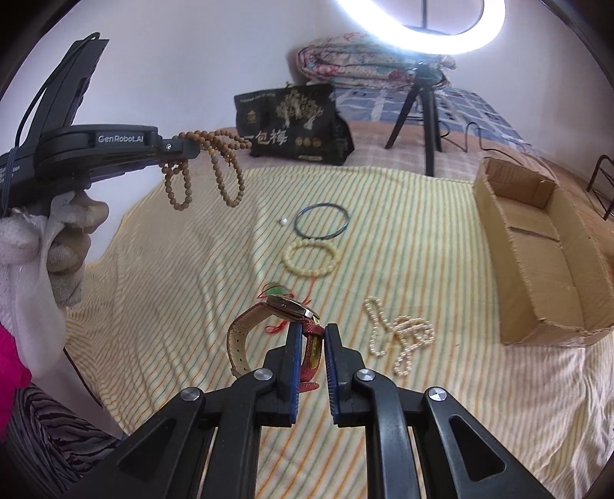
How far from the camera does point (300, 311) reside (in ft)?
0.402

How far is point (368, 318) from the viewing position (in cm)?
21.1

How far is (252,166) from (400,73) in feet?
3.011

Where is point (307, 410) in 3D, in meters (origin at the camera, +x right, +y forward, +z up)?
(-0.001, 0.171, -0.119)

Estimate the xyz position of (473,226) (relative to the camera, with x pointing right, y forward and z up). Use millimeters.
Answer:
(215, 252, 53)

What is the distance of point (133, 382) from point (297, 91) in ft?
1.585

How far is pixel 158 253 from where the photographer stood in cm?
32.5

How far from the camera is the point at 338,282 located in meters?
0.240

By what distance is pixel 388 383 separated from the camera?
0.240ft

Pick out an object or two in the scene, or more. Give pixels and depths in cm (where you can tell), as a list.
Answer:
- open cardboard box (537,245)
- pearl necklace (401,336)
- cream bead bracelet (312,259)
- red-green cord (278,291)
- dark thin ring (322,220)
- small white bead (284,222): 30.8 cm

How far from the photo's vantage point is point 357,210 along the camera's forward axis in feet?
0.995

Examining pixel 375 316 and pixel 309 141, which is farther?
pixel 309 141

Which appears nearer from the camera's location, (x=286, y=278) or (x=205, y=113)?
(x=286, y=278)

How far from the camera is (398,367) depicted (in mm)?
178

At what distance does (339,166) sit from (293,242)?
19.7 centimetres

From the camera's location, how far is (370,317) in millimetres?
212

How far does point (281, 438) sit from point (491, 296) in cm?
24.6

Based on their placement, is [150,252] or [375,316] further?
[150,252]
